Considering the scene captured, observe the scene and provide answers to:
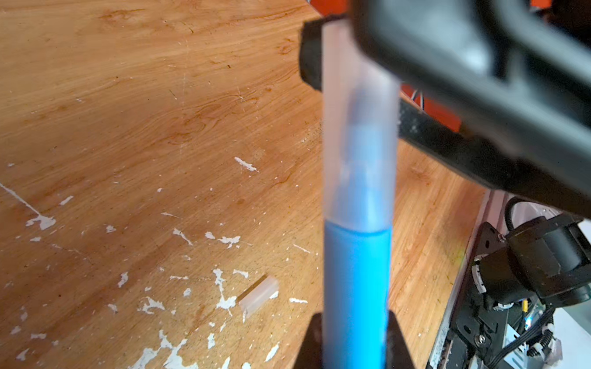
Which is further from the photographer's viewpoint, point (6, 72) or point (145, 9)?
point (145, 9)

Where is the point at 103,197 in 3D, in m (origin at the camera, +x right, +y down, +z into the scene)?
(-0.171, 0.009, 0.308)

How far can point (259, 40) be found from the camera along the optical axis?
0.501m

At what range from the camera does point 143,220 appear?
308 millimetres

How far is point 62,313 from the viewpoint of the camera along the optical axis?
10.26 inches

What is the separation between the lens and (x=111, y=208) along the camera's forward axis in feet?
1.001

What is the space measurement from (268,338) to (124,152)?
224 mm

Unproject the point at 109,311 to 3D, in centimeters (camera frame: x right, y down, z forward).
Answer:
(-14.0, 9.0, 26.8)

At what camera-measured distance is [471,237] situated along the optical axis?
0.431 metres

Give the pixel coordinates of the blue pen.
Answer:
[356,307]

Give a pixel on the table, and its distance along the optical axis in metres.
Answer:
[78,66], 0.368 metres

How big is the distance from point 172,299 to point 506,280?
374mm

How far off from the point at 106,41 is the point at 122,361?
335 millimetres

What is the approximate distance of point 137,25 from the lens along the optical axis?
0.428 metres

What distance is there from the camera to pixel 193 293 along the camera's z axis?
290 millimetres

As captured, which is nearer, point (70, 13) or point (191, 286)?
point (191, 286)

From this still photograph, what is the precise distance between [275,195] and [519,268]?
31.0 centimetres

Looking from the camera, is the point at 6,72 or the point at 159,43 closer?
the point at 6,72

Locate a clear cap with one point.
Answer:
(358, 125)

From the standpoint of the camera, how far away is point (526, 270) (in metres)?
0.303
